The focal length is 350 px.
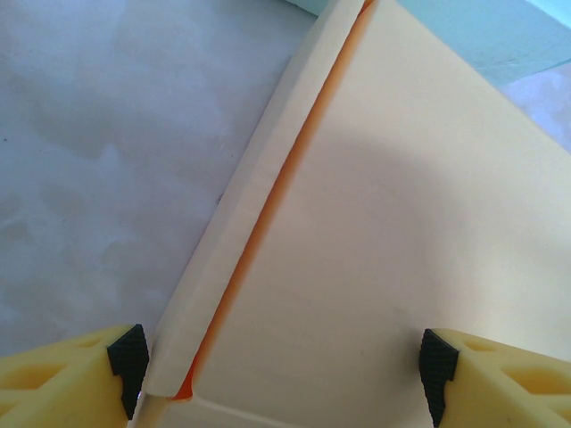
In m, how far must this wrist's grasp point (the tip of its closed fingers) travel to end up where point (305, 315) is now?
0.018

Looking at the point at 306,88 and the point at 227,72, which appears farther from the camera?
the point at 227,72

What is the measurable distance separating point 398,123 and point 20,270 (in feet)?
0.350

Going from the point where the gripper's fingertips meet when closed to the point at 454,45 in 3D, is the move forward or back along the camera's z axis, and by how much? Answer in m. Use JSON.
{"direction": "forward", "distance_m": 0.027}

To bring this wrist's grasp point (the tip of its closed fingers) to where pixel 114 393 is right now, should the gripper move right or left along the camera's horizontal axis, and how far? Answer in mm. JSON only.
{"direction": "left", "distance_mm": 38}

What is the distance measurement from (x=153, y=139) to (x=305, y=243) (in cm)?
5.8

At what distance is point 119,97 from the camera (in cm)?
10.1

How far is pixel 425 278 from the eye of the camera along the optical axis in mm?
92

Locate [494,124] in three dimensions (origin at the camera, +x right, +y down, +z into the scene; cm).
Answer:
(5.9, -2.5, 9.5)

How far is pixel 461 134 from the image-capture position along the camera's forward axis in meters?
0.092

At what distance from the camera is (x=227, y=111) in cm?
11.2

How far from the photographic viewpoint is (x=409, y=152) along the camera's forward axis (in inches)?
3.43

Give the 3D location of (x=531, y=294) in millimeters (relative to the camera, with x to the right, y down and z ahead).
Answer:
(77, 24, 106)

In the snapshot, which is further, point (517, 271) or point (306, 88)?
point (517, 271)

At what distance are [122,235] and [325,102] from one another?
0.069 metres

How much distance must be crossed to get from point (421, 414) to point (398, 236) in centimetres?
5.0

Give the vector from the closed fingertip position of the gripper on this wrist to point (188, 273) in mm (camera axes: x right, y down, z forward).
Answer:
(-27, -18, 8)

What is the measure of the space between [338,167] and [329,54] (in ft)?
0.083

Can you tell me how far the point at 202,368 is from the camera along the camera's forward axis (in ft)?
0.243

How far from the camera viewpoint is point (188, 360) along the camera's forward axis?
7.3 cm

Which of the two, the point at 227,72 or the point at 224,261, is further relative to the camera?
the point at 227,72

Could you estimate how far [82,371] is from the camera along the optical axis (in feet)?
0.220

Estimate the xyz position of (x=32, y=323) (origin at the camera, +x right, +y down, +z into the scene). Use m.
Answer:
(-0.068, 0.029, 0.096)

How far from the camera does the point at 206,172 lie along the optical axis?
0.362 feet

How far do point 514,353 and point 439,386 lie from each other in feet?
0.062
